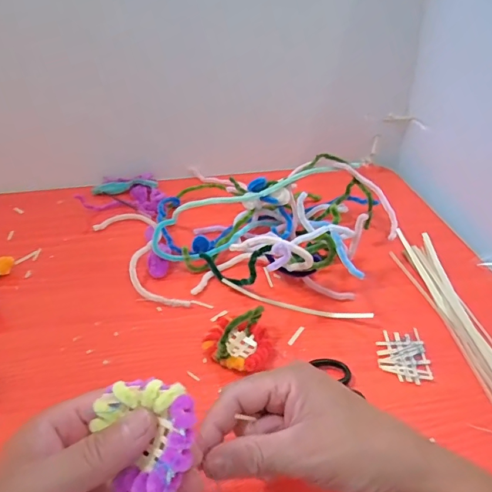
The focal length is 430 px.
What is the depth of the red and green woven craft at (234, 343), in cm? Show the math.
Edge pixels: (205, 354), (270, 335)
Real size ≈ 6.1 cm
Size in pixels = √((270 − 205)² + (354 − 335)²) = 68 px
Distance = focal length × real size / size in pixels = 430 × 6.1 / 68 = 38.6 cm
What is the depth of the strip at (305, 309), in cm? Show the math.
Edge pixels: (222, 282), (373, 317)
Real size ≈ 15.7 cm
Size in pixels = √((373 − 222)² + (317 − 282)²) = 155 px
Distance = focal length × real size / size in pixels = 430 × 15.7 / 155 = 43.6 cm
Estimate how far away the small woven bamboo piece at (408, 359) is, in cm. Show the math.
Edge pixels: (377, 362), (431, 362)
Real size ≈ 4.9 cm
Size in pixels = 431 − 377 = 54 px
Distance = focal length × real size / size in pixels = 430 × 4.9 / 54 = 39.0 cm
